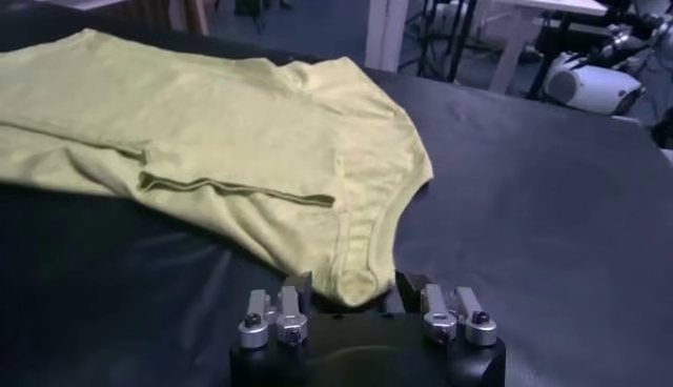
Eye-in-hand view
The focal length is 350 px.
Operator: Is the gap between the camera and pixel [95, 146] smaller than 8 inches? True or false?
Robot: False
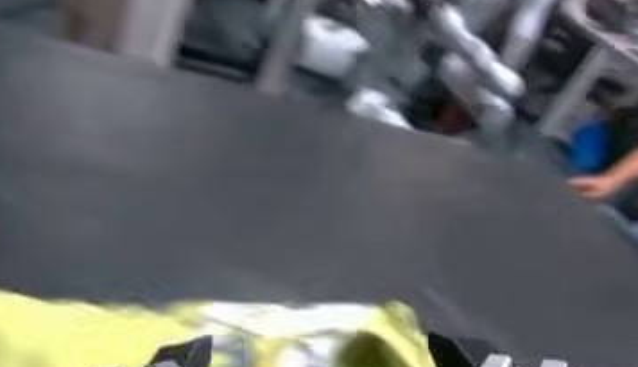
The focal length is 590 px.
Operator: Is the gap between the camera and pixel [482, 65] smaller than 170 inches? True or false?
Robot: True
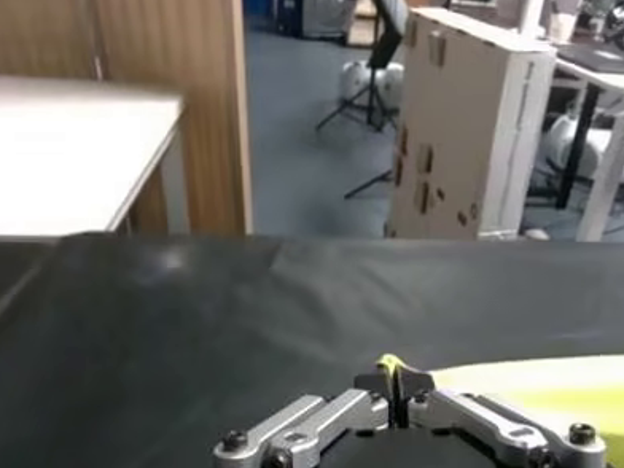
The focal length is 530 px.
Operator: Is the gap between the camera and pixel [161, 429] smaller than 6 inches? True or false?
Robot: False
